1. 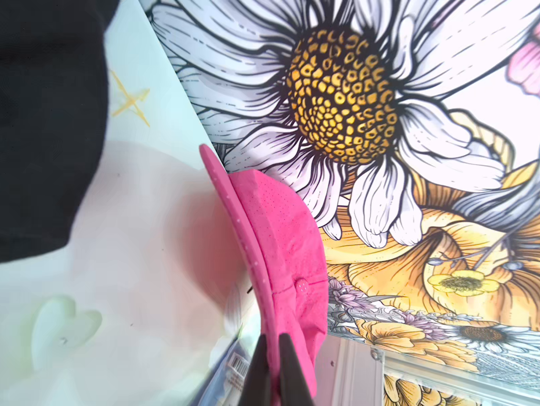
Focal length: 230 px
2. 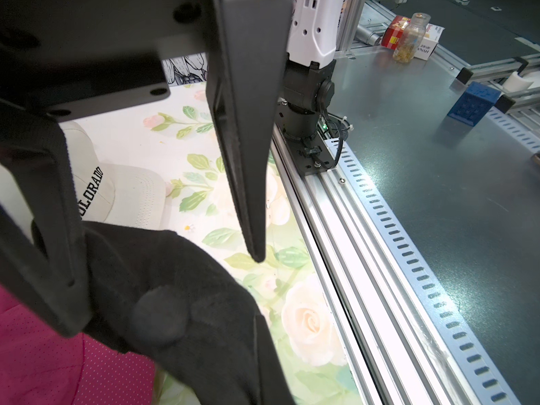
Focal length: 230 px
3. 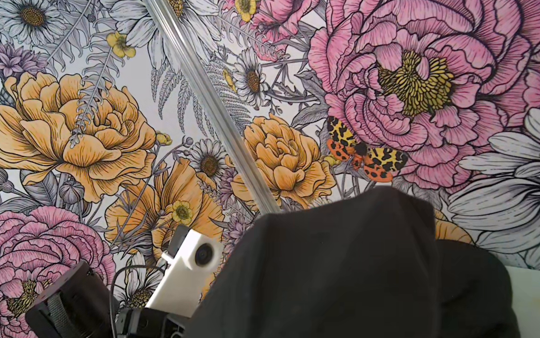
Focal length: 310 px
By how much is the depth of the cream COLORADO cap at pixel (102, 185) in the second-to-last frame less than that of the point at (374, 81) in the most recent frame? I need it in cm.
22.2 cm
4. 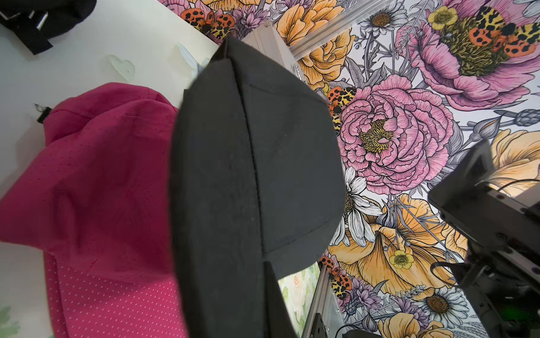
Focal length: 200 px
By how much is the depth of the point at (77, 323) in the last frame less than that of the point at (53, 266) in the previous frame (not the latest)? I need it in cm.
42.5 cm
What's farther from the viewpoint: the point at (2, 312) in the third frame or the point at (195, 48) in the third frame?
The point at (195, 48) in the third frame
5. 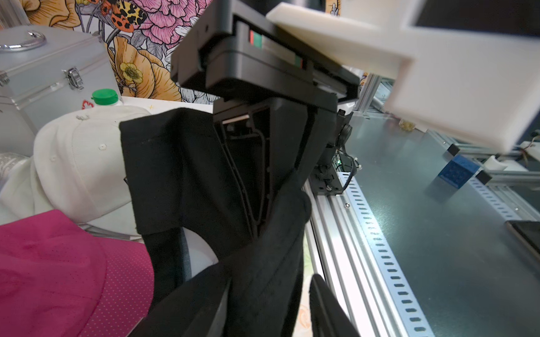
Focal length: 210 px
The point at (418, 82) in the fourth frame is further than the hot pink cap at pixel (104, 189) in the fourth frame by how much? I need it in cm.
45.9 cm
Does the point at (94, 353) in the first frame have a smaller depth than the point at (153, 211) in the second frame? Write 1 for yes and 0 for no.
1
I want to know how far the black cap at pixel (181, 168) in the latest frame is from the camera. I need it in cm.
16.8 cm
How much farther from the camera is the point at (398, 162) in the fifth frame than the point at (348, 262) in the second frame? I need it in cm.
23.3 cm
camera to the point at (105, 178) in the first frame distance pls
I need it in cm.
14.7 cm
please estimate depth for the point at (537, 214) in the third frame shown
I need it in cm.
48.4 cm
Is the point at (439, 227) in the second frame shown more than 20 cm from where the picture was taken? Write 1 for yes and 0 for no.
1
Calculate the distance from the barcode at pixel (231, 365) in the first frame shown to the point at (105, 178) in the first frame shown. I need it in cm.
20.7 cm
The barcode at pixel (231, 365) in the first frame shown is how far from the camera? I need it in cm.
23.7 cm
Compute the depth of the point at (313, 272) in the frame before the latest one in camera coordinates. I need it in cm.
64.0 cm
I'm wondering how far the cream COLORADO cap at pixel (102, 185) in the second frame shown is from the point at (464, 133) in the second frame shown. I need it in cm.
66.1 cm
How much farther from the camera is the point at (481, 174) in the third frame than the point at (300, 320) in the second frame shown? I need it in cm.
20.9 cm
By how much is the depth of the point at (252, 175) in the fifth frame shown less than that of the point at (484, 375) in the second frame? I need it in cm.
14.4 cm
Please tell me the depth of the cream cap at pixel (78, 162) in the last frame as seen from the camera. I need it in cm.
28.7 cm
